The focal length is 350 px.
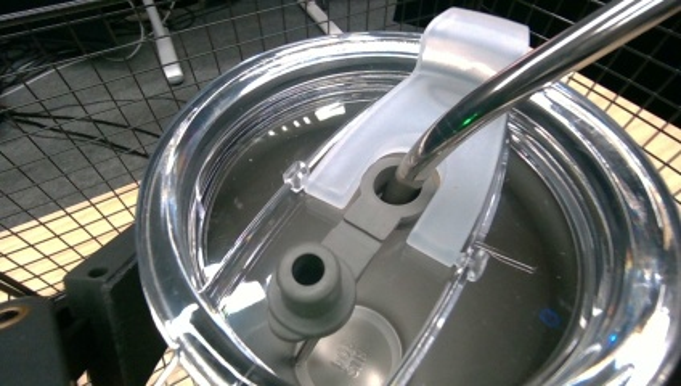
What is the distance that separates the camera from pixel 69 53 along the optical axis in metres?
1.553

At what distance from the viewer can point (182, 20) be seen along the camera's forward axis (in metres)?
1.754
